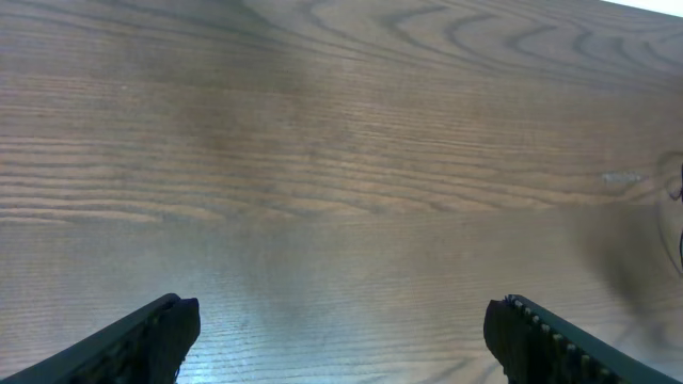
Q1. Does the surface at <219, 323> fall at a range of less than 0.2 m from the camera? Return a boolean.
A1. False

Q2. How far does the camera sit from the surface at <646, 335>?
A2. 51.3 cm or so.

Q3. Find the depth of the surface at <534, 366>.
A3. 8.4 cm.

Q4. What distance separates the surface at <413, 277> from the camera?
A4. 41.3 cm from the camera.

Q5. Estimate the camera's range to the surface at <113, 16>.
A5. I'd estimate 35.2 cm.

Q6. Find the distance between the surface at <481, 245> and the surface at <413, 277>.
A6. roughly 10.6 cm

